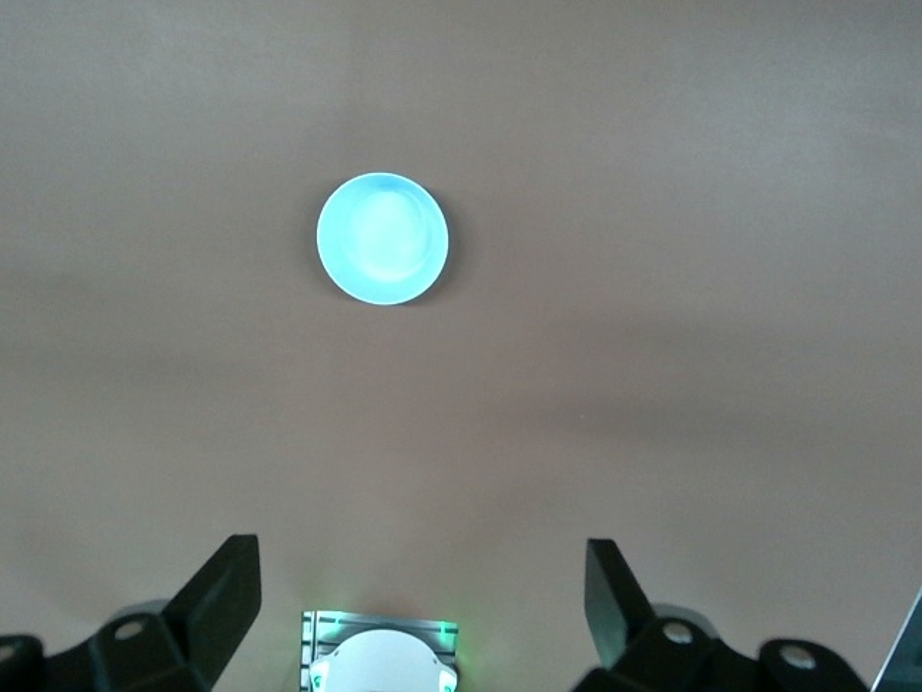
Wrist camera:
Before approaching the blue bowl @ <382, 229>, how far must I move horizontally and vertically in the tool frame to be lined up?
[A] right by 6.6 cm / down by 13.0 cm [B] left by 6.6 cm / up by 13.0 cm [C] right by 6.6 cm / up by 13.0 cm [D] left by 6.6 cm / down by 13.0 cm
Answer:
[B] left by 6.6 cm / up by 13.0 cm
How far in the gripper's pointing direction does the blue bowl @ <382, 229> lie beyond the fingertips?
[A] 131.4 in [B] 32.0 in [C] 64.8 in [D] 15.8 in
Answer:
[D] 15.8 in
